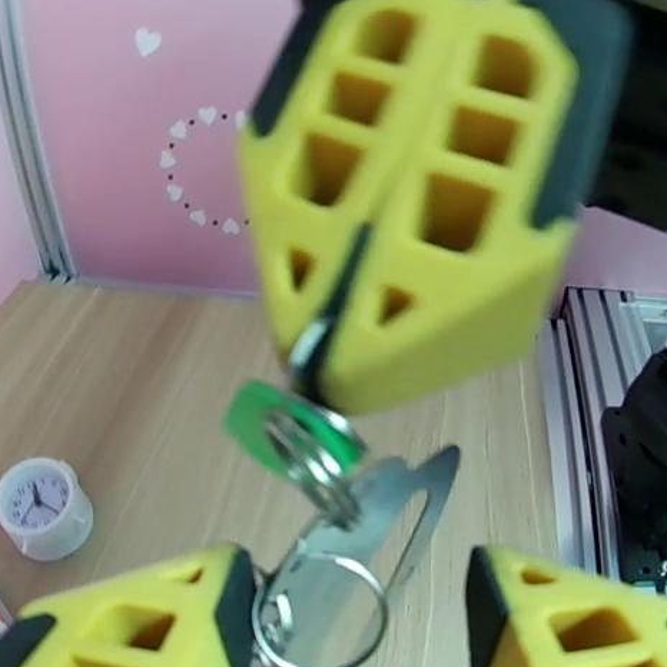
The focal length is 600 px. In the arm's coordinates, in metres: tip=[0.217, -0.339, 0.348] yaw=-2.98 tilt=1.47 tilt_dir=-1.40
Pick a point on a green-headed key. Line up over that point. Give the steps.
Green-headed key: at (266, 422)
Going straight down, the gripper lands at: (373, 568)
Error right in the image ≈ -0.014 m
Error up in the image ≈ 0.006 m
Image right, in the arm's axes = (cos(yaw), sin(yaw)) = (cos(-2.98), sin(-2.98)) = (-0.987, -0.161)
Image up, in the arm's axes = (-sin(yaw), cos(yaw)) = (0.161, -0.987)
Move = error right · image right + error up · image up = -0.014 · (-0.987, -0.161) + 0.006 · (0.161, -0.987) = (0.015, -0.004) m
Goal = tip + move = (0.217, -0.339) + (0.015, -0.004) = (0.232, -0.343) m
Length of the move = √(0.015² + (-0.004)²) = 0.016 m
Lined up to begin with (within 0.02 m)? 0.016 < 0.02, so yes
